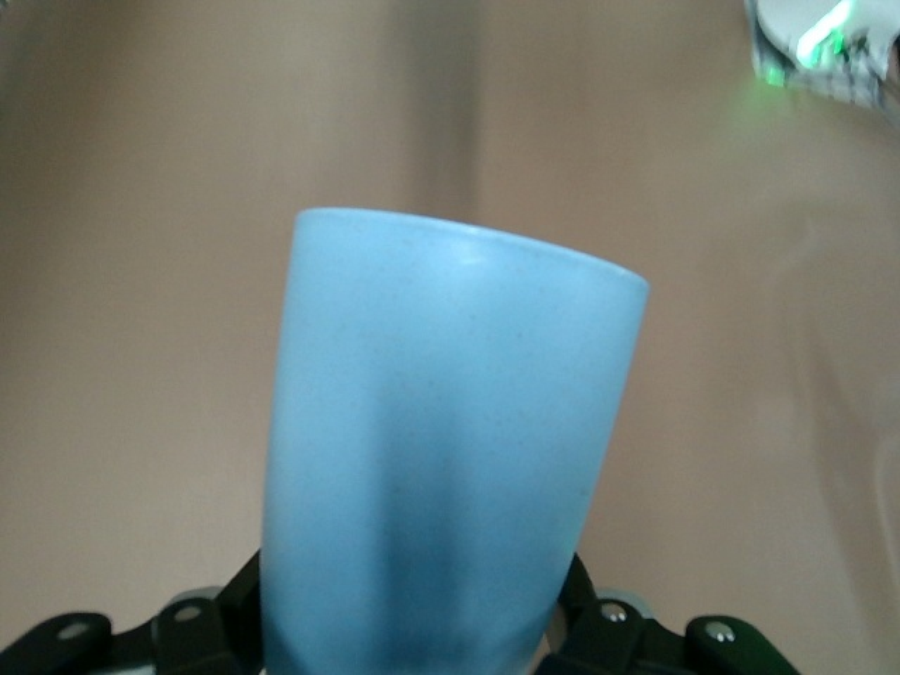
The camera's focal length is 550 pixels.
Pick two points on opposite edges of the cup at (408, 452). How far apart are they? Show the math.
Real size ≈ 6.1 cm
Edges: (270, 435), (598, 476)
Size in the image = √((598 − 270)² + (476 − 435)²) = 331 px
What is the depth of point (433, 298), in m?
0.08
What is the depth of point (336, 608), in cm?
9.3
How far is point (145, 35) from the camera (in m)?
0.60
